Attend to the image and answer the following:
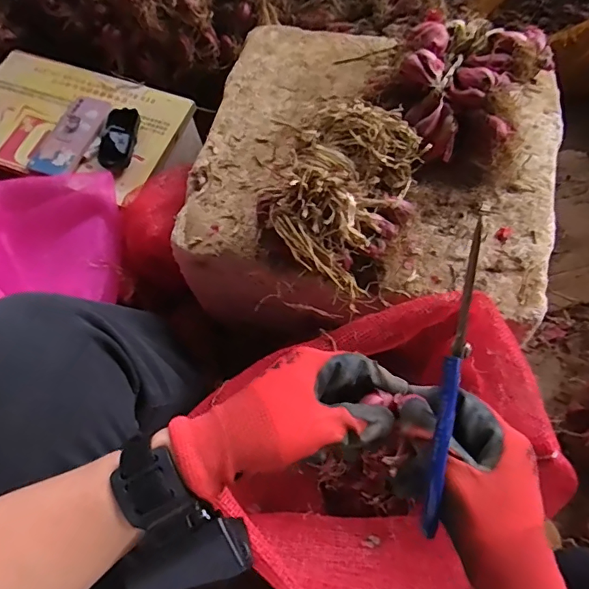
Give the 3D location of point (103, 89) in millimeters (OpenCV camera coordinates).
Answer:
(-341, -366, 848)

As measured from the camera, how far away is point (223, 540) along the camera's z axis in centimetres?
26.8

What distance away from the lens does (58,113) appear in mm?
841

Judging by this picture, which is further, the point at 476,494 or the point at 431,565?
the point at 431,565

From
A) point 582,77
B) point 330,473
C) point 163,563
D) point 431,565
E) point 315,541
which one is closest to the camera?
point 163,563

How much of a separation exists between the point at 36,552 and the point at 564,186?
1.034 metres

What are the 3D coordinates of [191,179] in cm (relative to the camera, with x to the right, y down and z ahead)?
(-13.2, -14.8, 61.0)

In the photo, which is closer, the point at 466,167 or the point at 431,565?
the point at 431,565

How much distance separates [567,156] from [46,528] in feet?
3.525

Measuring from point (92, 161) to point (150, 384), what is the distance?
494 mm

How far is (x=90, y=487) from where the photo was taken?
26.8cm

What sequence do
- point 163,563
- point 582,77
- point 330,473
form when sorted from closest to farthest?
point 163,563, point 330,473, point 582,77

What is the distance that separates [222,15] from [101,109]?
1.029ft

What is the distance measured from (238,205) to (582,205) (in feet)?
2.374

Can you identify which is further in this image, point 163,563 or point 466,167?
point 466,167

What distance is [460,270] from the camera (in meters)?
0.537

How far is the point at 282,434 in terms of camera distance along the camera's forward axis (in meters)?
0.281

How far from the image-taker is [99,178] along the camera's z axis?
29.56 inches

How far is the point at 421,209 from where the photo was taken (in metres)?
0.562

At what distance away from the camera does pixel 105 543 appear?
0.267 m

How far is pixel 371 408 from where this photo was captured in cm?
32.2

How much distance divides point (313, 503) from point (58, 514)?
15.06 inches

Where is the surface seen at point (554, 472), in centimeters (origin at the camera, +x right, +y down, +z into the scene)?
(24.0, 16.3, 43.7)
